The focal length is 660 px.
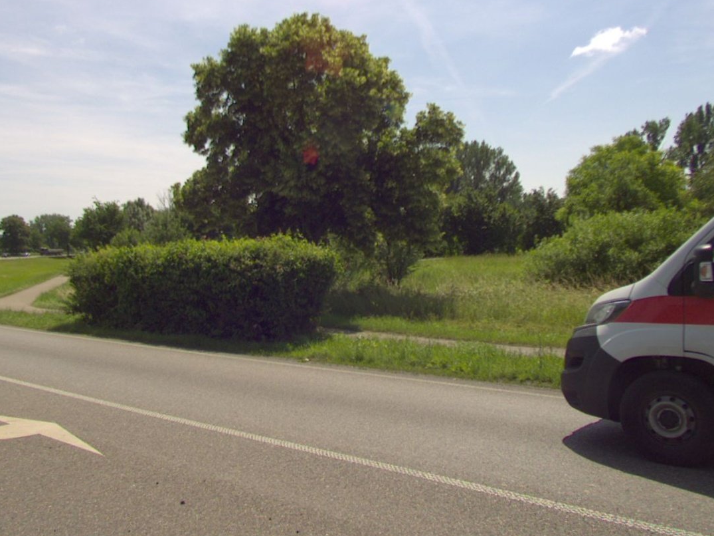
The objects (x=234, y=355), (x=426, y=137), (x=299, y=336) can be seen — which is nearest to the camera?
(x=234, y=355)

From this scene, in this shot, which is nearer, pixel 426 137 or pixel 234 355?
pixel 234 355

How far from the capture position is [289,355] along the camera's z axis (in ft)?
37.5

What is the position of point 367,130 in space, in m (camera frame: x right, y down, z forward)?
(0.28, -3.78, 18.80)

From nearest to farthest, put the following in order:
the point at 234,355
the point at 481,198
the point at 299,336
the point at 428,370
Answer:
the point at 428,370 → the point at 234,355 → the point at 299,336 → the point at 481,198

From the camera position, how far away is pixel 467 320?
52.9ft

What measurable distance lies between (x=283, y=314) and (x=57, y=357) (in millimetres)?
4053

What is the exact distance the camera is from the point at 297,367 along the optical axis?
999cm

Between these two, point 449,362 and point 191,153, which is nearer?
point 449,362

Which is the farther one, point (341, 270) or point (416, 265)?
point (416, 265)

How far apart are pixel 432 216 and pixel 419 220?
57 centimetres

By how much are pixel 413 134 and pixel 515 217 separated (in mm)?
28674

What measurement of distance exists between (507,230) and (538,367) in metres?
38.7

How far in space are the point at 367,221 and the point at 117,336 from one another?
24.7 feet

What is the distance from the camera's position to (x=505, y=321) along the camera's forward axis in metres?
15.6

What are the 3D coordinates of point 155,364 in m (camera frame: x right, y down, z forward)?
(-3.14, 1.46, 10.13)

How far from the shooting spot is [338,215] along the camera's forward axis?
20015mm

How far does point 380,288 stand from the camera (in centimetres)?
1771

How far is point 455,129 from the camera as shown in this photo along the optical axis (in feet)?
63.0

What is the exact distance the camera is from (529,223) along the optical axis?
4647 centimetres

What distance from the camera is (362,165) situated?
20.1 metres

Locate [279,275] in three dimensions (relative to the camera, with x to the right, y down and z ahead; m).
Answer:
(-1.45, 0.13, 12.27)

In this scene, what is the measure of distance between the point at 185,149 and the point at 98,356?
11940 mm
